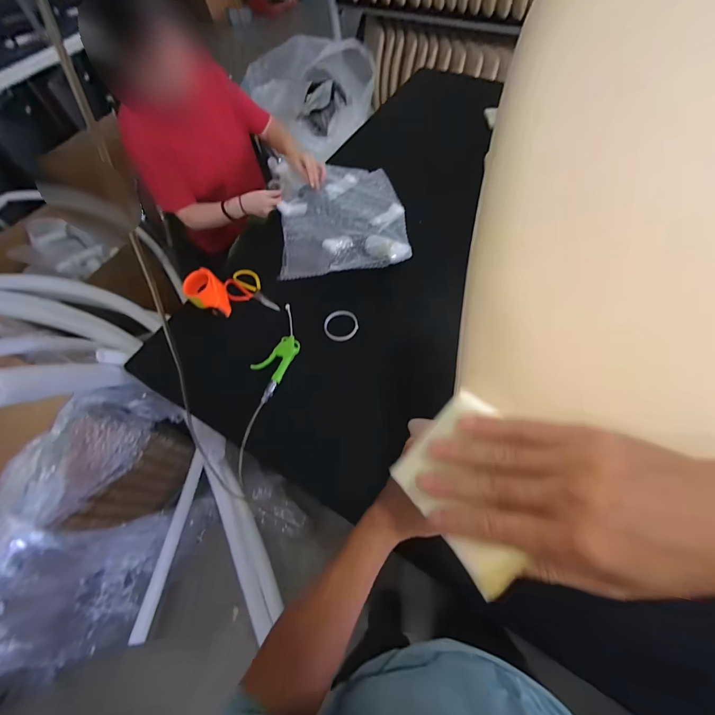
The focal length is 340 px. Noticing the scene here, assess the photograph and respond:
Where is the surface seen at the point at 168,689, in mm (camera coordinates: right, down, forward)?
(-633, 1110, 1151)

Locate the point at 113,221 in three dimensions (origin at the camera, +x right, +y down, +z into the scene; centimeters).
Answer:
(-104.7, -58.4, 147.4)

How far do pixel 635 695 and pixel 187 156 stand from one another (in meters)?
2.04

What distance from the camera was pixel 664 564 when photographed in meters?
0.17

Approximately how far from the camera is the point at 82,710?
1081 mm

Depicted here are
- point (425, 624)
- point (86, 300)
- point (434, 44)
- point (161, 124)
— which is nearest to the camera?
point (161, 124)

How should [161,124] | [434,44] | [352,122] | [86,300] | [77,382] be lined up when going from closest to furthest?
[161,124] < [77,382] < [352,122] < [86,300] < [434,44]

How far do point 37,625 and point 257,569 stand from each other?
580 mm

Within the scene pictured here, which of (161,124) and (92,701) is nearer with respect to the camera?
(161,124)

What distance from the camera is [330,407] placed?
2.709 feet

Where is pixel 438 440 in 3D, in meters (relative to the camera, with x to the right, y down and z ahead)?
(0.060, 0.062, 0.255)

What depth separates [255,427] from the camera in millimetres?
760

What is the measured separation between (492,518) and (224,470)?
111.5cm

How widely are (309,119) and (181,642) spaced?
7.097 feet

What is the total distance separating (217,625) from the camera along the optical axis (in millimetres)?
1225

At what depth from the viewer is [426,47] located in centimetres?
191.9

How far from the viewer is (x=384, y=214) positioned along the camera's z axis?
1027 millimetres

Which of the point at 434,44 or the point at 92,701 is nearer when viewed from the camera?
the point at 92,701

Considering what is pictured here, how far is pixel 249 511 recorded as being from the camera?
1.21 meters

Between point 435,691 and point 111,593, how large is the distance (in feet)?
3.36

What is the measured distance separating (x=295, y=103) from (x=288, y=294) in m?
1.35

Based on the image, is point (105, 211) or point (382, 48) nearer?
point (105, 211)

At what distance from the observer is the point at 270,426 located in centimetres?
76.7
